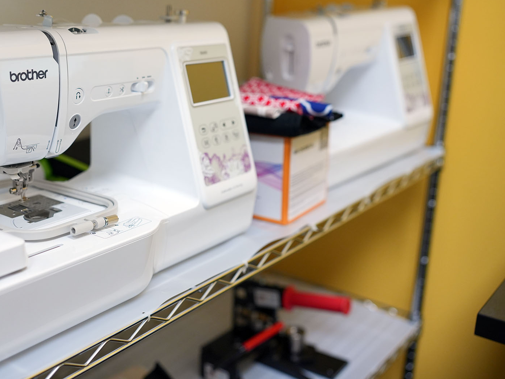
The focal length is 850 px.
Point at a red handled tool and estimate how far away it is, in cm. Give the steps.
Location: (314, 300)
Edge pixels: (282, 296), (349, 305)
Apparent size = sqrt((349 - 282)^2 + (305 - 296)^2) = 68 px
Physical size ≈ 11.9 cm
Distance = focal length * physical size / apparent size = 850 * 11.9 / 68 = 148.8 cm
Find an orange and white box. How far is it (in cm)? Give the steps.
Location: (290, 175)
Edge pixels: (274, 222), (306, 134)
Apparent size = sqrt((306 - 274)^2 + (222 - 134)^2) = 94 px
Physical size ≈ 13.2 cm
Distance = focal length * physical size / apparent size = 850 * 13.2 / 94 = 119.4 cm
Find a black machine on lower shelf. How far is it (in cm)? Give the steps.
Location: (270, 335)
Edge pixels: (201, 350), (348, 311)
Apparent size = sqrt((348 - 201)^2 + (350 - 311)^2) = 152 px
Physical size ≈ 26.6 cm
Distance = focal length * physical size / apparent size = 850 * 26.6 / 152 = 148.8 cm
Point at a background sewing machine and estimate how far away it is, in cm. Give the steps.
Location: (356, 80)
Edge pixels: (298, 14), (414, 148)
Apparent size = sqrt((414 - 298)^2 + (148 - 14)^2) = 177 px
Physical size ≈ 29.5 cm
Distance = focal length * physical size / apparent size = 850 * 29.5 / 177 = 141.7 cm
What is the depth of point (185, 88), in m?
1.077
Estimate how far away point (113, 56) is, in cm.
100.1
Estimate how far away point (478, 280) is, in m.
1.548
